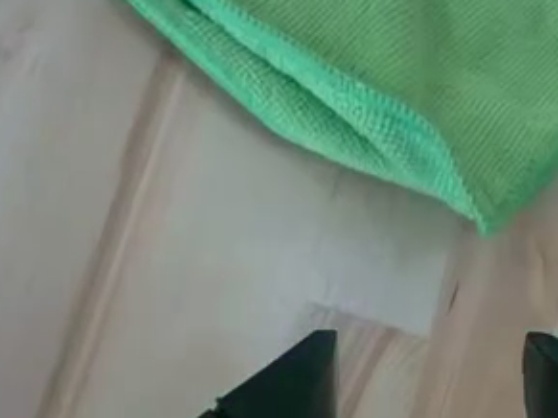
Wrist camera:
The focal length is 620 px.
Question: At what distance from the camera does the surface at (8, 190) appear?
A) 35.9 centimetres B) 9.0 centimetres C) 71.7 centimetres D) 18.0 centimetres
Answer: D)

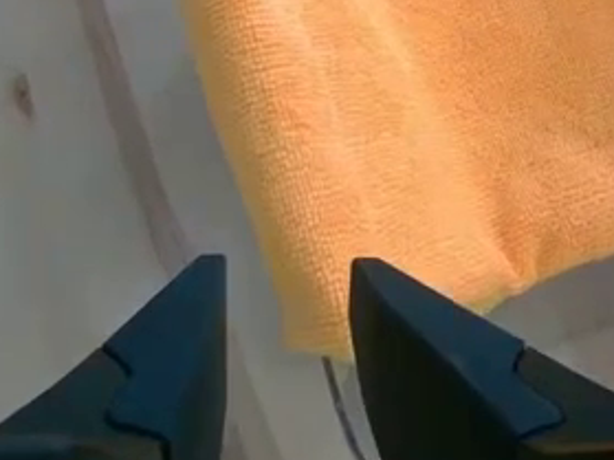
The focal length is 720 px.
Question: At what distance from the camera does the surface at (483, 293) appear?
A) 22.4 centimetres B) 34.1 centimetres C) 14.6 centimetres
Answer: A)

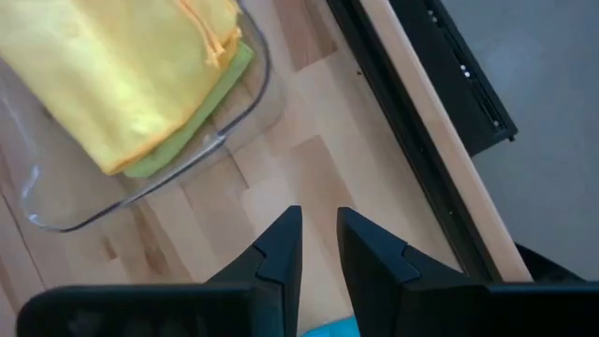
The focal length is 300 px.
Question: At what distance from the camera does the surface at (266, 199) appear?
A) 12.8 centimetres B) 26.1 centimetres C) 18.3 centimetres D) 37.2 centimetres
Answer: B)

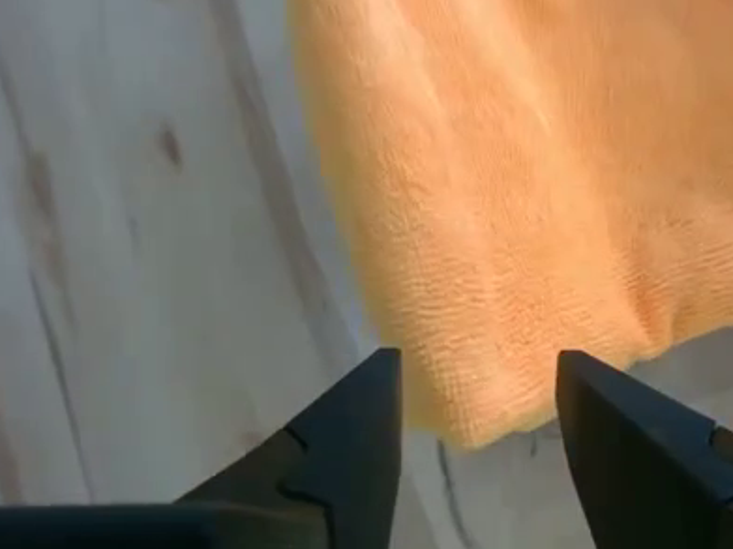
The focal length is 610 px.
Question: At what distance from the camera does the surface at (542, 310) appear?
A) 31.2 centimetres B) 15.9 centimetres
Answer: B)

